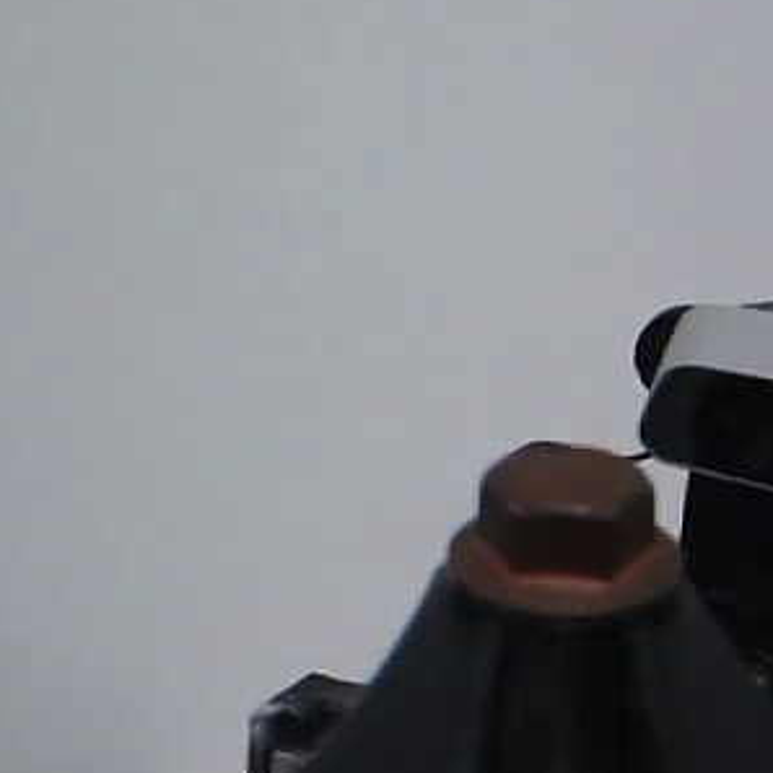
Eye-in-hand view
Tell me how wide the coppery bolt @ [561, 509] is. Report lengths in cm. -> 1.5 cm
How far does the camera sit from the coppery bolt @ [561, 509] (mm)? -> 106 mm
